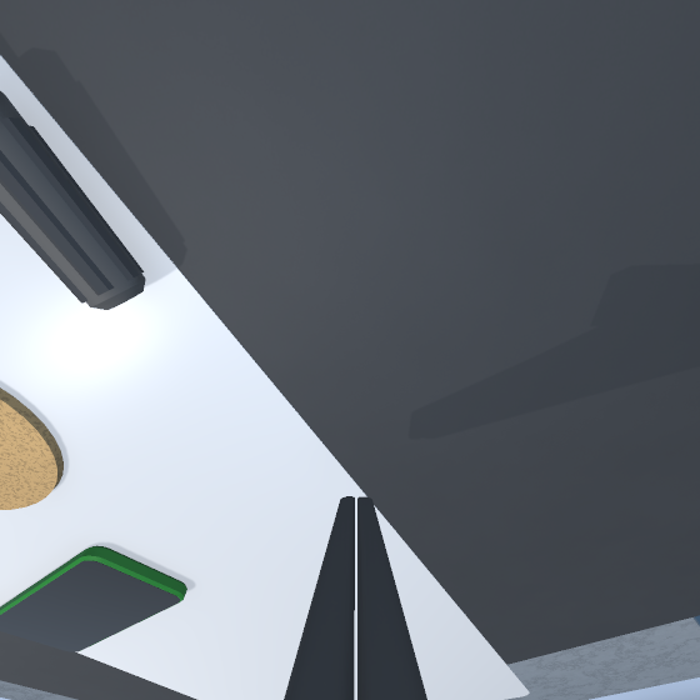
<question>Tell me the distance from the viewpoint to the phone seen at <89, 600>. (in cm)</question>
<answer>21.4</answer>
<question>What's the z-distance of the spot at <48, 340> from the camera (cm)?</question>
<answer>12.4</answer>
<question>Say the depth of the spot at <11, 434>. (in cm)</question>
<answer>14.3</answer>
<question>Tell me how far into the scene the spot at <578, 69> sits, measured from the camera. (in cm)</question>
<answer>8.4</answer>
